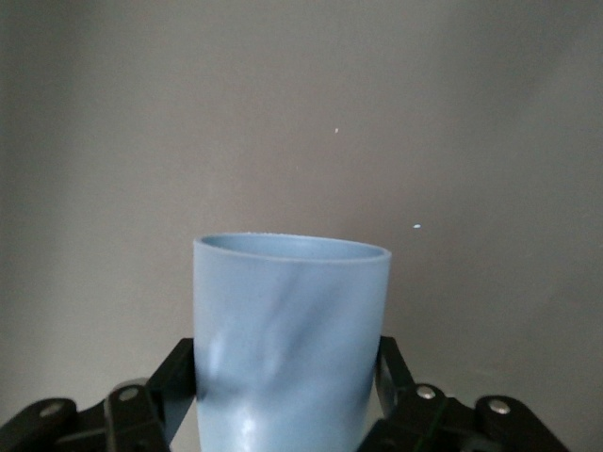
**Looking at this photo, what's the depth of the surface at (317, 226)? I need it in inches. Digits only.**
18.3

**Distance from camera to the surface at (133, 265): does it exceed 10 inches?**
Yes

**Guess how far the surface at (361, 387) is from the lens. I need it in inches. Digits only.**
6.0

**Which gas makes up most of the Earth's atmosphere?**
nitrogen

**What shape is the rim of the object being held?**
round

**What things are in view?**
a light blue cup, black gripper fingers, a plain wall

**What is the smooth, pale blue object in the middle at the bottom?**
It is a cup.

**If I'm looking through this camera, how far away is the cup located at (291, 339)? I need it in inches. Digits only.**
5.2

